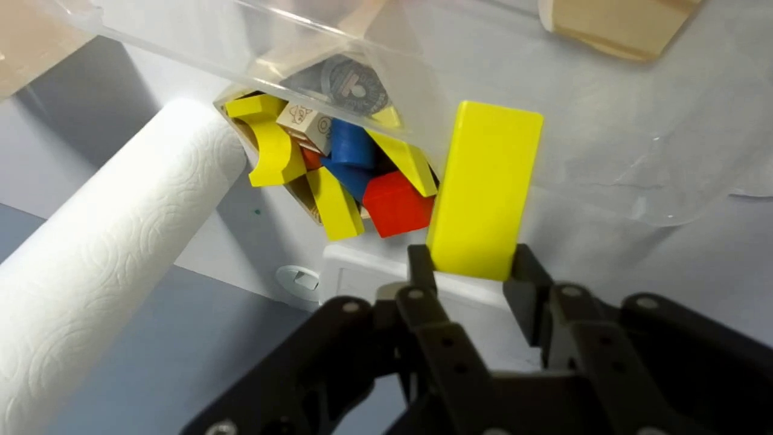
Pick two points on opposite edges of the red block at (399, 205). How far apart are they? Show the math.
Real span ≈ 4.4 cm
Edge pixels: (389, 172), (408, 232)
Span in pixels = √((408 - 389)² + (232 - 172)²) = 63 px
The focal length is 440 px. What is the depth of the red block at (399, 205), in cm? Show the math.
Depth = focal length · real span / span in pixels = 440 · 4.4 / 63 = 30.7 cm
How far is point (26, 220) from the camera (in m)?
0.682
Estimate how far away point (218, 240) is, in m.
0.580
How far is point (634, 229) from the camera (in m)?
0.370
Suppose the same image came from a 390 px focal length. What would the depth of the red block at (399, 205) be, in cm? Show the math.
Depth = focal length · real span / span in pixels = 390 · 4.4 / 63 = 27.2 cm
